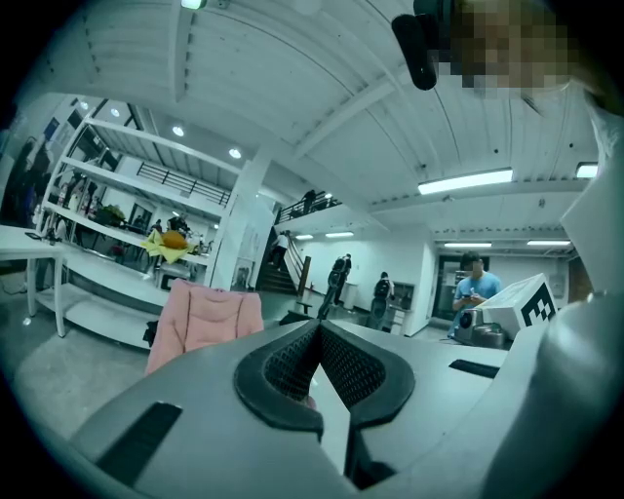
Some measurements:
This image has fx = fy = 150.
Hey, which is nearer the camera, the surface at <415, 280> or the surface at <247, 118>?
The surface at <247, 118>
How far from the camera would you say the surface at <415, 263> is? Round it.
10ft
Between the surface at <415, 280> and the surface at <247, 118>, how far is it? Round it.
14ft
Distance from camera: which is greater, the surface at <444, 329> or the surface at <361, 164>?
The surface at <444, 329>
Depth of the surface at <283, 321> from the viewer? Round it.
6ft
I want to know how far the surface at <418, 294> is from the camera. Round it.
9ft
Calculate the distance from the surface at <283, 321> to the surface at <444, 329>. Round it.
15ft
